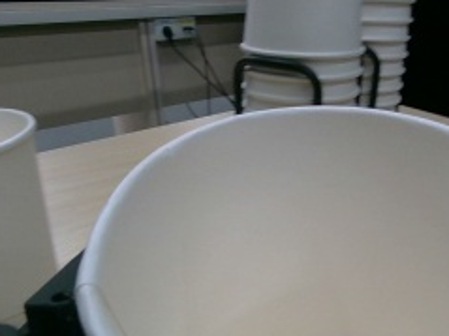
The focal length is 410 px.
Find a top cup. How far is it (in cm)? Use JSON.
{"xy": [303, 17], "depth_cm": 25.5}
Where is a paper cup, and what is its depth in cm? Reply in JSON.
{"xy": [344, 280], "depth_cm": 13.9}
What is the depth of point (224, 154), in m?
0.102
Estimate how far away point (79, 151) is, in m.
0.474
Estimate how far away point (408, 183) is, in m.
0.108
